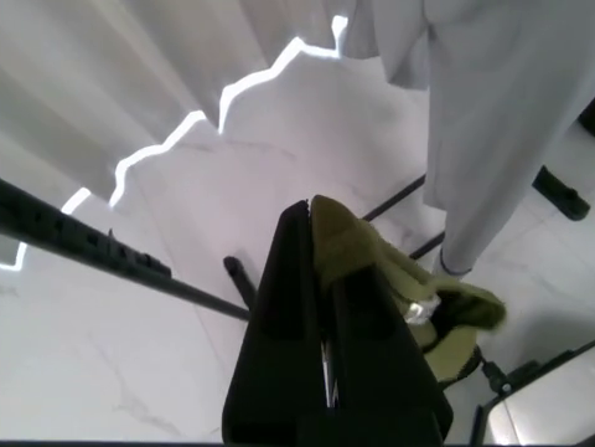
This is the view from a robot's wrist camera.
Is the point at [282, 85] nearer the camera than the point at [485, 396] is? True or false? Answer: False
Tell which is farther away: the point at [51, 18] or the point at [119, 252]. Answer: The point at [51, 18]
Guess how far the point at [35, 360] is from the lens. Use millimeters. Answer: About 1106 mm
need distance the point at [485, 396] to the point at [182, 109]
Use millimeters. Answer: About 1072 mm
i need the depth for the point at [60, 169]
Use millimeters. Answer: About 1067 mm
